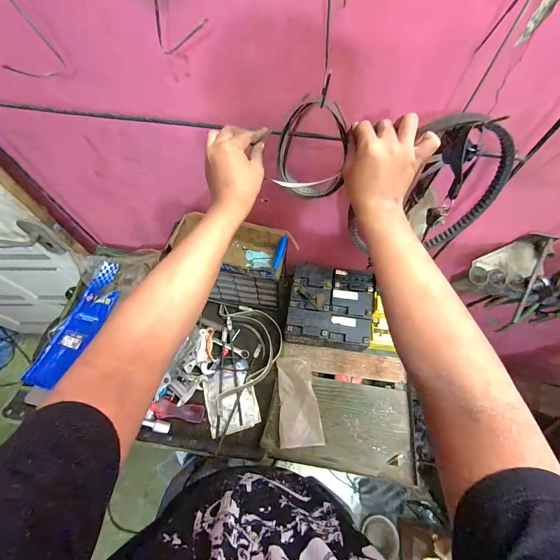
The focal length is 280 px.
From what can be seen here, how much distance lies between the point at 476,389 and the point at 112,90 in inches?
27.84

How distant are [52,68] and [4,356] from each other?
67.97 inches

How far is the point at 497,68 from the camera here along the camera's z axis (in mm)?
376

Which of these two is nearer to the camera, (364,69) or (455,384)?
(455,384)

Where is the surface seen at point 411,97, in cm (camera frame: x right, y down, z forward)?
(19.9, -27.7, 42.3)

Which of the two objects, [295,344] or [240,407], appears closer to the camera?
[240,407]

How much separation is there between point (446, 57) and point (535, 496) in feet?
1.60

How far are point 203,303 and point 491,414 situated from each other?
333 mm

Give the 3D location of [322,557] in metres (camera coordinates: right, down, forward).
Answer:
(0.039, 0.256, 0.258)

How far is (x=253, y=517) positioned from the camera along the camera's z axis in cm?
31.5

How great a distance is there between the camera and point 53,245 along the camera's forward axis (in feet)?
2.65

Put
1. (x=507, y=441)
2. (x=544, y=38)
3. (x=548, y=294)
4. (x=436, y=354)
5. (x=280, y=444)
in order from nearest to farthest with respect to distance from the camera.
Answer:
(x=507, y=441) < (x=436, y=354) < (x=544, y=38) < (x=548, y=294) < (x=280, y=444)

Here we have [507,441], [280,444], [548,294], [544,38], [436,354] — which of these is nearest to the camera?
[507,441]

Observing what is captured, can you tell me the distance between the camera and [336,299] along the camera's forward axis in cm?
75.0

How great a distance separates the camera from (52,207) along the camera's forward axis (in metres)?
0.77

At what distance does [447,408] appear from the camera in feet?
0.89

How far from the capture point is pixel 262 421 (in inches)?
27.20

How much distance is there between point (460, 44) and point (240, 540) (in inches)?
24.78

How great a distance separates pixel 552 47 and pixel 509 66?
4.2 centimetres

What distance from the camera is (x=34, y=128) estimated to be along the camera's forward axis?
2.100 ft

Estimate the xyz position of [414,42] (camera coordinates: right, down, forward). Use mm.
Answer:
(179, -315, 371)

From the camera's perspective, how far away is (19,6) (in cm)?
36.3

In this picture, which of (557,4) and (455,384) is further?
(557,4)
